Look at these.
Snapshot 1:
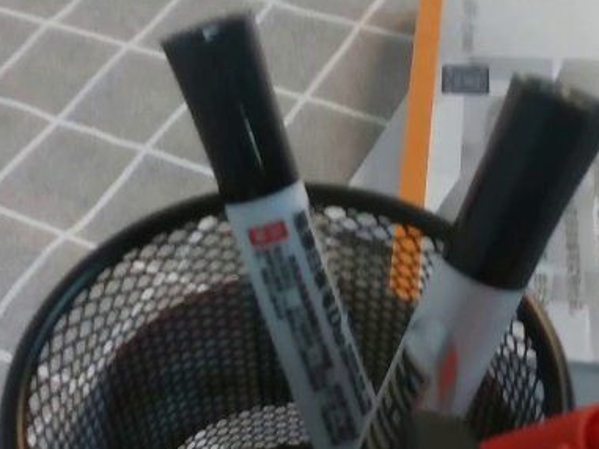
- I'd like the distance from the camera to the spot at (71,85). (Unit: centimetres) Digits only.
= 35.7
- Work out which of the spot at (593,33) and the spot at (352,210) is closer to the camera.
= spot at (352,210)
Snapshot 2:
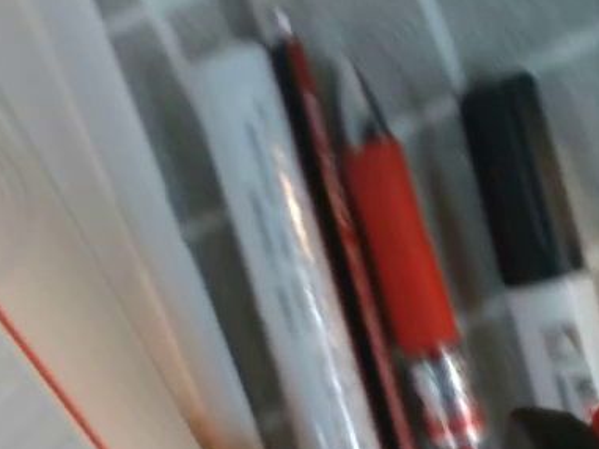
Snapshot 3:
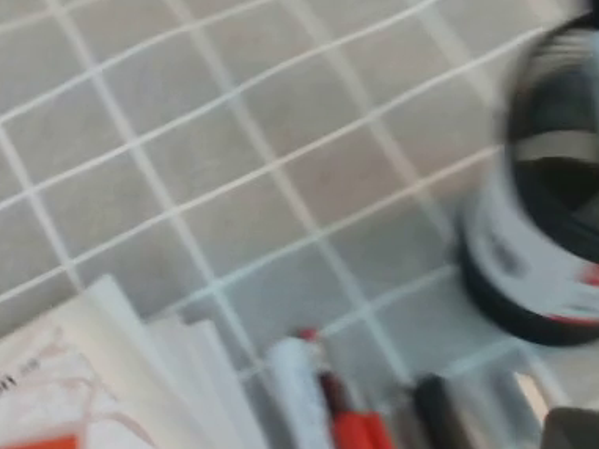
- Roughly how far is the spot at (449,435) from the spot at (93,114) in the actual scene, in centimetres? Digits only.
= 20.6
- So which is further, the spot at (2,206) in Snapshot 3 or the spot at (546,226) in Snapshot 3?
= spot at (2,206) in Snapshot 3
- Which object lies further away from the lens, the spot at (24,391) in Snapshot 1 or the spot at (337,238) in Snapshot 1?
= spot at (337,238) in Snapshot 1
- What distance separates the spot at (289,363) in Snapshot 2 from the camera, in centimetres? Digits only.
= 17.1
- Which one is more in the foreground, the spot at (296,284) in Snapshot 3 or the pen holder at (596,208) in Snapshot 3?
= pen holder at (596,208) in Snapshot 3
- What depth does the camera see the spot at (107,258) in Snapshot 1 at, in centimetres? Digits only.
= 17.3
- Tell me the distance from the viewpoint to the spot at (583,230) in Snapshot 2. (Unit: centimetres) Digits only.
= 18.8
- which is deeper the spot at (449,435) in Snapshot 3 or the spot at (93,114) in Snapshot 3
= spot at (93,114) in Snapshot 3
